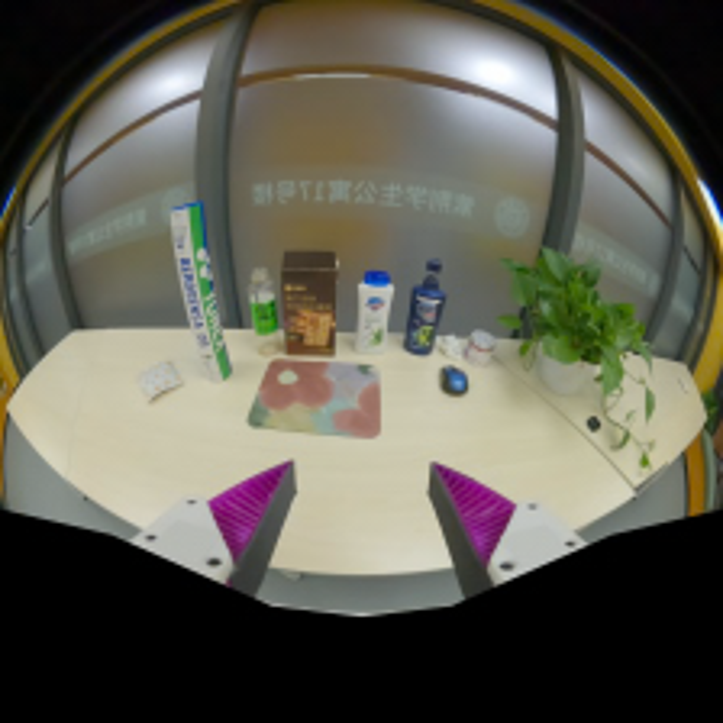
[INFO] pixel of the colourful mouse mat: (317, 398)
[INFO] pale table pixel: (388, 469)
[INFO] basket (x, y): basket not found
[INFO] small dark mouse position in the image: (453, 382)
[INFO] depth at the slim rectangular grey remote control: slim rectangular grey remote control not visible
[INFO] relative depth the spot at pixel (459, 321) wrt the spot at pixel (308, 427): 37 cm
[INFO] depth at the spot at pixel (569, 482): 41 cm
